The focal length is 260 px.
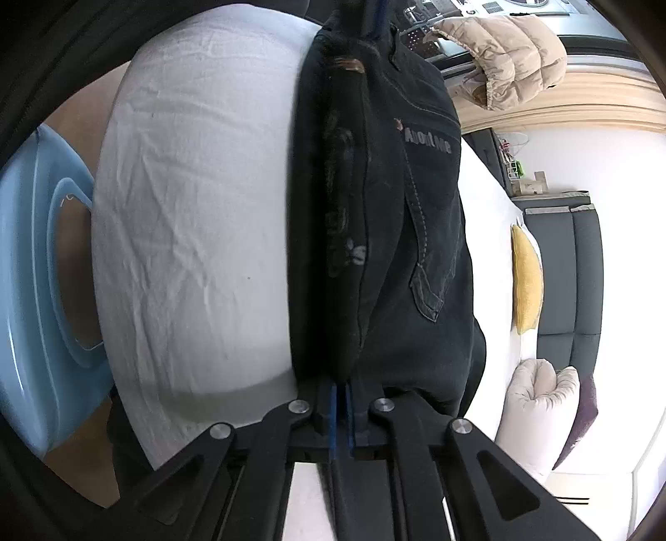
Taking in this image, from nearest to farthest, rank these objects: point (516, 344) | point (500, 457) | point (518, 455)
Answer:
point (500, 457) → point (518, 455) → point (516, 344)

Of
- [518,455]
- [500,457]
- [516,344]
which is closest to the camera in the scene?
[500,457]

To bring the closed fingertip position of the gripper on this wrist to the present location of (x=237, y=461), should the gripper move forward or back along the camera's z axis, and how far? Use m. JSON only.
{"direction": "back", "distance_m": 0.062}

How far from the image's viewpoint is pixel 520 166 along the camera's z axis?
136.2 cm

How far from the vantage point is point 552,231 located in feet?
4.272

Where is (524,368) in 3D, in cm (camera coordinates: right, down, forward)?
(102.2, 44.1, 105.7)

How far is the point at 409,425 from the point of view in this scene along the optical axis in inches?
2.97

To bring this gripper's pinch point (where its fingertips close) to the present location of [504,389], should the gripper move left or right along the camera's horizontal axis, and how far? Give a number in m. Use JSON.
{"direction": "right", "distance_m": 0.681}

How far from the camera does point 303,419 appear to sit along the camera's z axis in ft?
0.270

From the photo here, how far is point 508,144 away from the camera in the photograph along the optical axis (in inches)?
56.07

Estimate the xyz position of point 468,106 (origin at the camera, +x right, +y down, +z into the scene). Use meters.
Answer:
(0.808, -1.088, 1.111)

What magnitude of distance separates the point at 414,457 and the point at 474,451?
0.021 m

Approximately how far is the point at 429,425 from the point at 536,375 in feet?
4.824

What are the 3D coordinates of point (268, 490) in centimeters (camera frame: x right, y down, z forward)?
(-1.7, 5.3, 5.0)

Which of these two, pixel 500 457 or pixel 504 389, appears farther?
pixel 504 389

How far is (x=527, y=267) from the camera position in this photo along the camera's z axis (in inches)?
30.56

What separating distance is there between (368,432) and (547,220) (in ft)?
6.603

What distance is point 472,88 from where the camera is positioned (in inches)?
34.08

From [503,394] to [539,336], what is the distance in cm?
112.0

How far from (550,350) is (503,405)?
1.116 meters

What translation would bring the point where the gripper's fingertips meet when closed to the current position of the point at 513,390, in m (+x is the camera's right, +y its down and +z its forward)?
(0.774, 0.415, 0.724)

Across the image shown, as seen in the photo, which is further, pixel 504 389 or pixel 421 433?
pixel 504 389

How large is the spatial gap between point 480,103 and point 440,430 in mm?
1477

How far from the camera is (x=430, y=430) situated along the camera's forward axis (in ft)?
0.253

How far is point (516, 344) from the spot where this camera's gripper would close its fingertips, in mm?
1252

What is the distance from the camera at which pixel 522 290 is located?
0.785m
